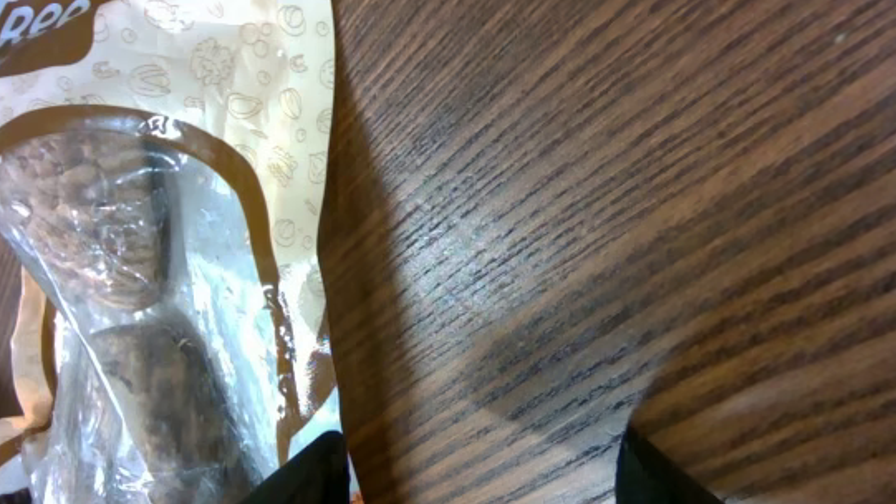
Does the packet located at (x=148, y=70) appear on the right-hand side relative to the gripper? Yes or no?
No.
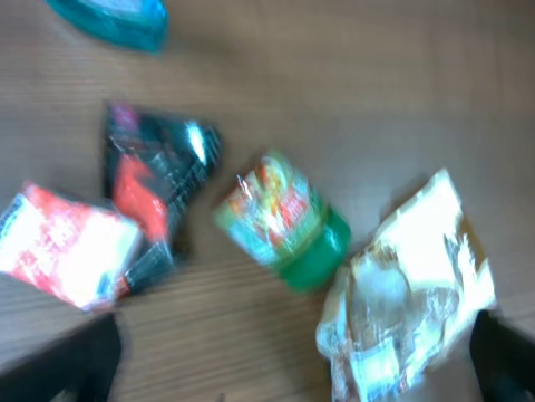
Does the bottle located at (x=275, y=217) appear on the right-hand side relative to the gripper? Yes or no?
No.
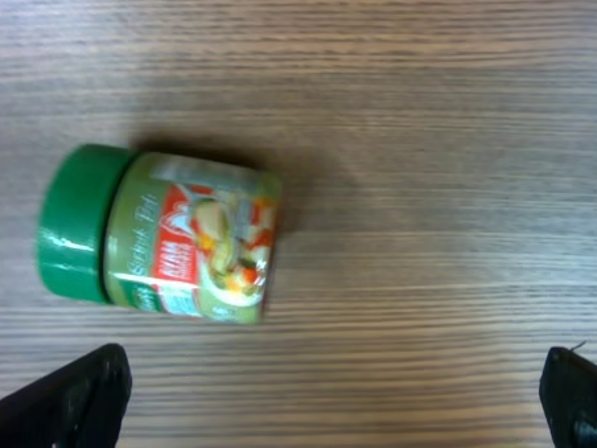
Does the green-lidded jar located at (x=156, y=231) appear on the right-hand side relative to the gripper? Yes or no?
No.
